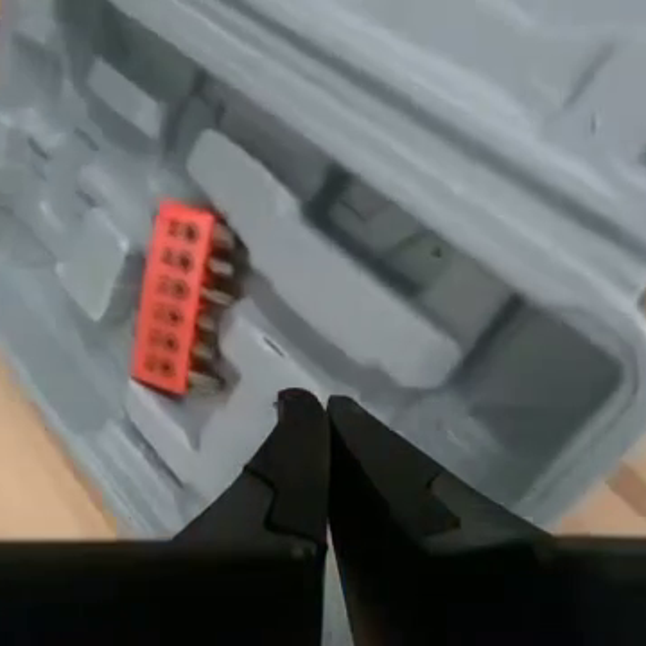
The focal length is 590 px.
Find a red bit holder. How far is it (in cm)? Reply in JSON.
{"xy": [173, 359], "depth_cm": 16.9}
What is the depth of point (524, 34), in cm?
11.7
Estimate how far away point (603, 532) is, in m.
0.12
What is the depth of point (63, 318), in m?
0.21
